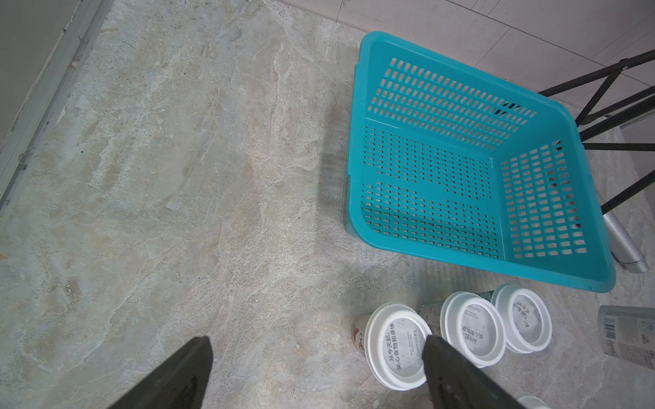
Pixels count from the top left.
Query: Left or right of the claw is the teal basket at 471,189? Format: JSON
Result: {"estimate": "right"}
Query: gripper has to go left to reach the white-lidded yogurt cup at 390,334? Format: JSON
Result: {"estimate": false}
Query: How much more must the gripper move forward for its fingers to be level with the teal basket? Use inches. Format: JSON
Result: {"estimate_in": 11.9}
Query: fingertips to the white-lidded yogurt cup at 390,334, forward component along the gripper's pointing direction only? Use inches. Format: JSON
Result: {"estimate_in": 3.4}
